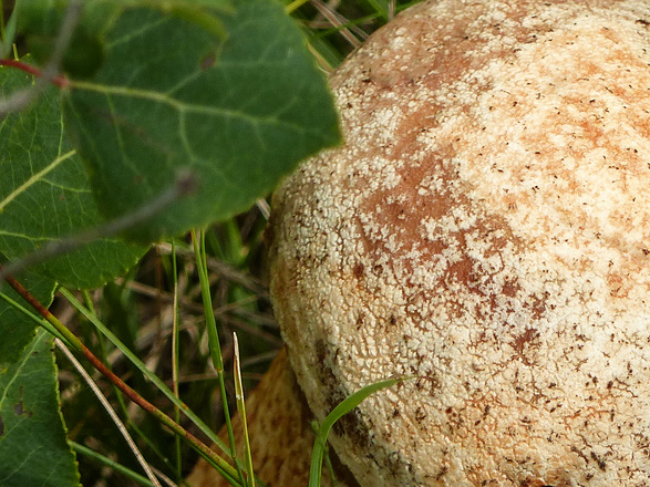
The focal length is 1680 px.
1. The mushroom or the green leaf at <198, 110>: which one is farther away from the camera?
mushroom
